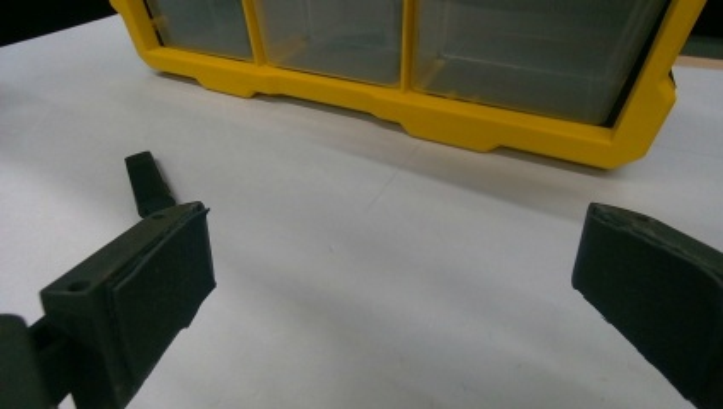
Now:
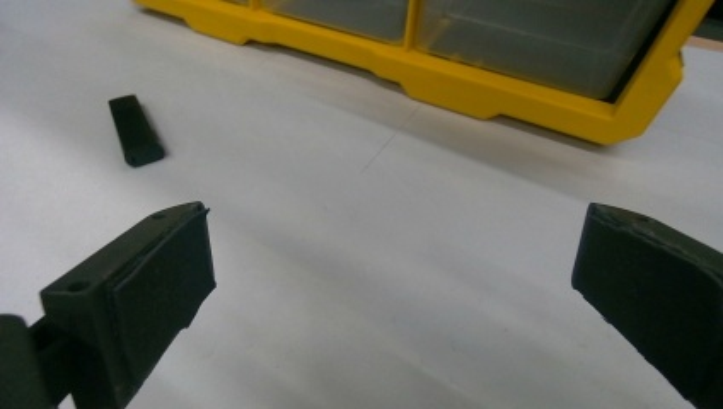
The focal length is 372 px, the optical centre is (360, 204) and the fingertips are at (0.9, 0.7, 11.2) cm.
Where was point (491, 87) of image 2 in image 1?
[489, 121]
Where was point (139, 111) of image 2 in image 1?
[153, 165]
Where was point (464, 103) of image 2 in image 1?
[464, 137]
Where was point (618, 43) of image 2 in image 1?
[610, 69]
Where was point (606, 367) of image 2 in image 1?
[631, 401]
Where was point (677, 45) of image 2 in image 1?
[666, 67]
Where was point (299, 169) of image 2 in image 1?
[304, 212]
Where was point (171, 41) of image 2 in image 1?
[184, 100]
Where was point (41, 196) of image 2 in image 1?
[60, 252]
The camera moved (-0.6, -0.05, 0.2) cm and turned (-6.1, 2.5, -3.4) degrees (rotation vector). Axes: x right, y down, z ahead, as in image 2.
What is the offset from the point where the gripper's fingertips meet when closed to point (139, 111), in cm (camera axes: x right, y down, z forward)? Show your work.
Match in image 1: (153, 165)
Lens distortion: small
Without the rotation = (153, 165) rotated by (6.1, -2.5, 3.4) degrees = (131, 109)
Disparity in x = 131 - 139 = -8 px, too small to triangulate
Estimated depth ≈ 20.6 cm
Right of the camera ≈ -12.4 cm
Down from the camera ≈ -5.2 cm
From the fingertips = (right, down, depth) - fingertips = (-12.4, -5.2, 20.6) - (0.9, 0.7, 11.2) = (-13.3, -5.9, 9.4) cm
Between the fingers? no
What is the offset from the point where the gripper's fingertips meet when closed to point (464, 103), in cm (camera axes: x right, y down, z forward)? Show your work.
Match in image 1: (464, 137)
Lens distortion: small, but there's too little parallax to triangulate reliably
Estimated depth ≈ 22.0 cm
Right of the camera = (x - centre x) * depth / focal length = (464 - 360) * 22.0 / 372 = 6.2 cm
Down from the camera = (y - centre y) * depth / focal length = (103 - 204) * 22.0 / 372 = -6.0 cm
From the fingertips = (right, down, depth) - fingertips = (6.2, -6.0, 22.0) - (0.9, 0.7, 11.2) = (5.3, -6.7, 10.8) cm
Between the fingers? no
